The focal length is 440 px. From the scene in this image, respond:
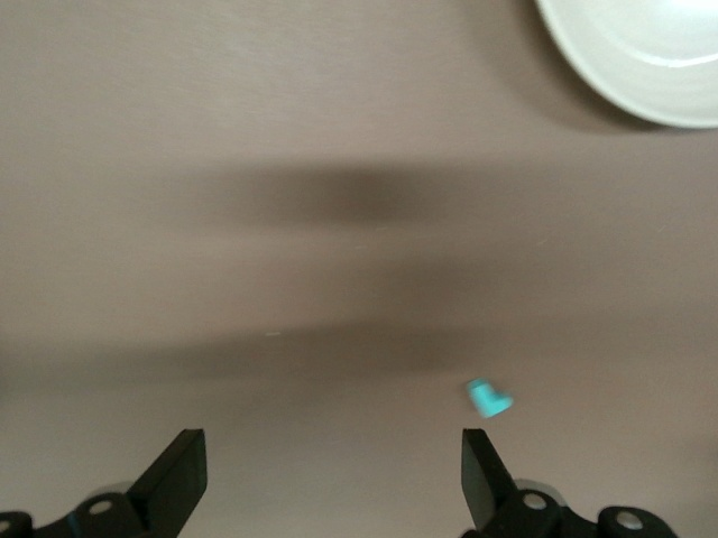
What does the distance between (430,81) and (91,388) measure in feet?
0.821

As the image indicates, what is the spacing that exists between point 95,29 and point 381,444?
0.883 ft

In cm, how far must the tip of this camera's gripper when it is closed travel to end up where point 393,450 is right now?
13.2

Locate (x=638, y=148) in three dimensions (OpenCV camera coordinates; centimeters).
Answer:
(14.8, -6.7, 23.0)

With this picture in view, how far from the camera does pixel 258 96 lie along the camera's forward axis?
0.206 meters

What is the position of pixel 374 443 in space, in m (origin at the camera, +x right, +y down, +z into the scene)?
(0.007, 0.109, 0.278)

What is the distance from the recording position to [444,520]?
30.5 centimetres

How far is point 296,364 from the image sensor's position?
25.5 cm

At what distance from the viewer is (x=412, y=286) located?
245 mm

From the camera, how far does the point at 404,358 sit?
0.260 meters

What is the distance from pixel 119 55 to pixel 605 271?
0.277 m

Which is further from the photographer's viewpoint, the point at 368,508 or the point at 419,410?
the point at 368,508

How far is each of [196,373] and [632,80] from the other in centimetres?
27.7

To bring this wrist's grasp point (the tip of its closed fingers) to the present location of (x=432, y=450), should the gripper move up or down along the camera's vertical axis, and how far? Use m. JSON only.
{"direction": "down", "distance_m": 0.053}

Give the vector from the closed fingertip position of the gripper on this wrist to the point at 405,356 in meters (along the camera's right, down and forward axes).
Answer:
(0.036, -0.013, 0.095)

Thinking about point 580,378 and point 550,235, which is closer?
point 550,235

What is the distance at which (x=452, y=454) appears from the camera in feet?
0.942

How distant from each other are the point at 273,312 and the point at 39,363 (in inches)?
5.25

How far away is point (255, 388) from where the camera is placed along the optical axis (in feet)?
0.846

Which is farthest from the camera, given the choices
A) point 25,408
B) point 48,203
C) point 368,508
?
point 368,508

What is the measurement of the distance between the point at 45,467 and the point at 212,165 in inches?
8.45

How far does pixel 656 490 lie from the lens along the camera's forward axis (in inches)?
12.39

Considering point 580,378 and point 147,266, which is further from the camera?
point 580,378

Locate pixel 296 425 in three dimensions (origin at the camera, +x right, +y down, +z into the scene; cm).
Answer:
(-4.1, 9.4, 26.9)

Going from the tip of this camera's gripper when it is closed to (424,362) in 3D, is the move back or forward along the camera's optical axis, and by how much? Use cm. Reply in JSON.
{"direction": "forward", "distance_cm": 9.8}

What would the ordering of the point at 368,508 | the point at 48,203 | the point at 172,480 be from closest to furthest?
1. the point at 172,480
2. the point at 48,203
3. the point at 368,508

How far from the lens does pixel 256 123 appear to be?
210 millimetres
